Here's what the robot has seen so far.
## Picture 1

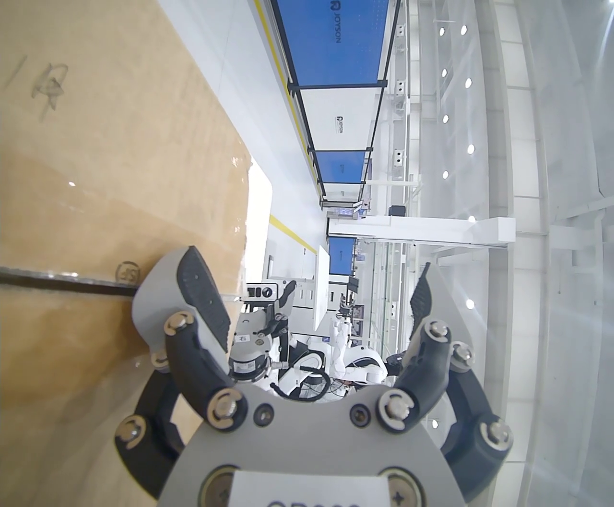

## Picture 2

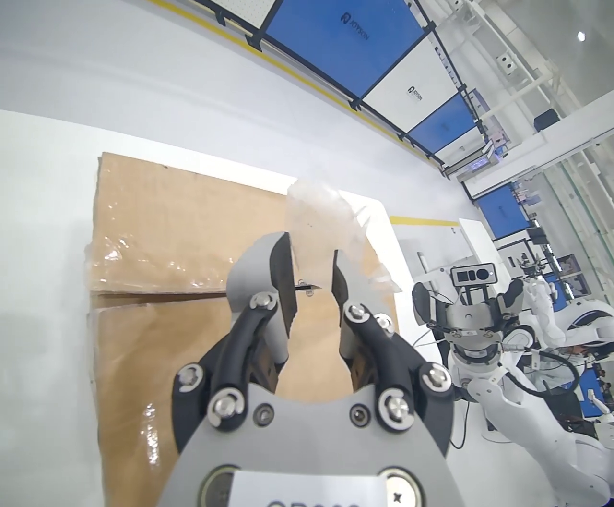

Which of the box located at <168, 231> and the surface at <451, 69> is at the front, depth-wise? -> the box located at <168, 231>
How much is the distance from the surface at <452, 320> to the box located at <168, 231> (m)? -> 0.35 meters
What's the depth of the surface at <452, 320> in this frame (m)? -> 0.31 meters
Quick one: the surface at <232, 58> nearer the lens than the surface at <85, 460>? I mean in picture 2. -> no
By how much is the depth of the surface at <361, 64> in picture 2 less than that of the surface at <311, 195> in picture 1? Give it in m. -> 2.14 meters
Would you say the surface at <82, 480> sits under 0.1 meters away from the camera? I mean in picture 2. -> no
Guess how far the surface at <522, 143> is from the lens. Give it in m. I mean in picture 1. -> 4.17 meters
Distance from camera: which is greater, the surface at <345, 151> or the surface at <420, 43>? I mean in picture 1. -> the surface at <420, 43>
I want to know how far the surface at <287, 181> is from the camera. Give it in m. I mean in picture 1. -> 2.91 meters
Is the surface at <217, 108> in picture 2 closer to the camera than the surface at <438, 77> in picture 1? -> yes
